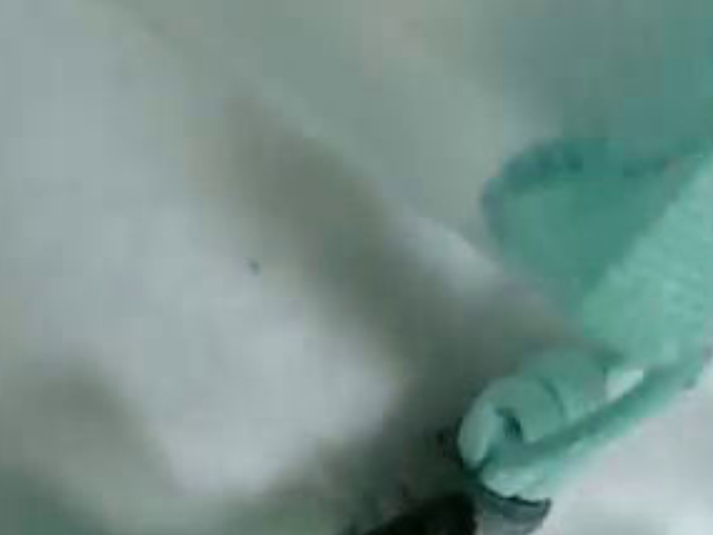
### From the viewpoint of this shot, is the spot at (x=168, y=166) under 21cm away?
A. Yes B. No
A

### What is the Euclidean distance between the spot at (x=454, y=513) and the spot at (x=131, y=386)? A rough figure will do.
4cm.

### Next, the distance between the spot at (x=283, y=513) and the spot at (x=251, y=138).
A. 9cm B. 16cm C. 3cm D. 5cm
D

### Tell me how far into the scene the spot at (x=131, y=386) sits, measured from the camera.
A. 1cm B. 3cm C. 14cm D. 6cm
C

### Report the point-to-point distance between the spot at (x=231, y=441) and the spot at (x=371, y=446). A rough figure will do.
2cm.

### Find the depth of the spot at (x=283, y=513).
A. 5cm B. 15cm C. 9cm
B

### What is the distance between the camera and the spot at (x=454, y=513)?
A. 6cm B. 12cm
B

